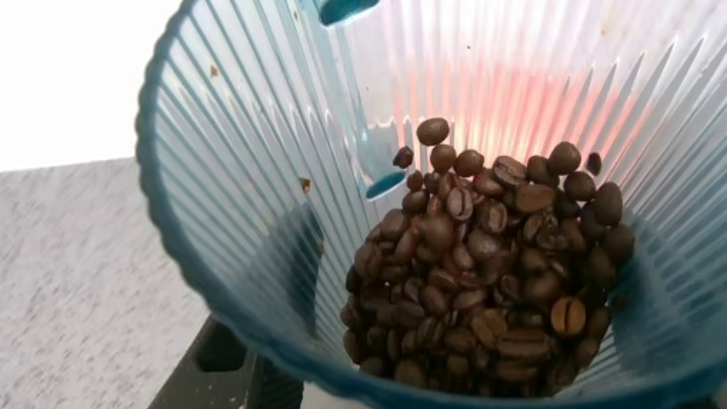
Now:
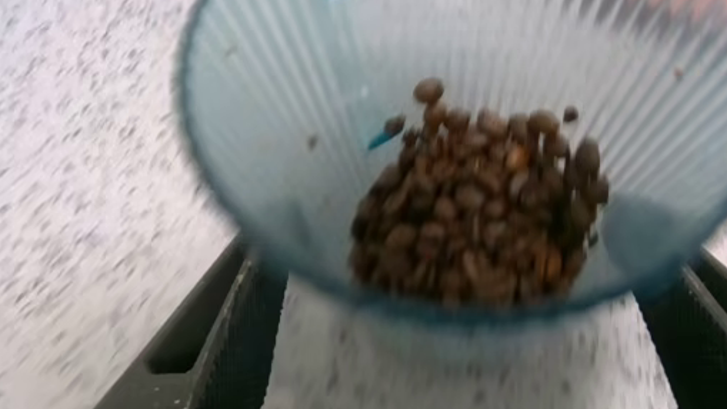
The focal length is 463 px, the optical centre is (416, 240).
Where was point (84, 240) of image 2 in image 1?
[142, 374]
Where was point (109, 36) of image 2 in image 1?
[147, 246]
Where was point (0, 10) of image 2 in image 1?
[77, 234]
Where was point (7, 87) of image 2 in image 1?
[85, 284]
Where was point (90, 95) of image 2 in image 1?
[138, 284]
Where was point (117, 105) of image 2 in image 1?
[156, 289]
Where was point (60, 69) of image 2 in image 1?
[118, 269]
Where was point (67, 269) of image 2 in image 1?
[133, 392]
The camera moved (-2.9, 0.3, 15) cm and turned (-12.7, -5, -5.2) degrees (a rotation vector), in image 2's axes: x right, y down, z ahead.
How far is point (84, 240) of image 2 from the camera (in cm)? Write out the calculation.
Match in image 1: (142, 374)
Lens distortion: small
Corrected for the turn = (142, 374) rotated by (12.7, 5, 5.2) degrees = (196, 243)
Disparity in x = 196 − 84 = 112 px
Pixels from centre = 196 − 416 = -220 px
Depth = (focal length × move right − pixels from centre × move ahead) ÷ disparity = (463 × (-2.9) − (-220) × 15) ÷ 112 = (-1342.7 − (-3300)) ÷ 112 = 1957.3 ÷ 112 = 17.5 cm
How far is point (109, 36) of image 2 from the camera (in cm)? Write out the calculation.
Match in image 1: (147, 246)
Lens distortion: small
Corrected for the turn = (147, 246) rotated by (12.7, 5, 5.2) degrees = (197, 122)
Disparity in x = 197 − 109 = 88 px
Pixels from centre = 197 − 416 = -219 px
Depth = (focal length × move right − pixels from centre × move ahead) ÷ disparity = (463 × (-2.9) − (-219) × 15) ÷ 88 = (-1342.7 − (-3285)) ÷ 88 = 1942.3 ÷ 88 = 22.1 cm
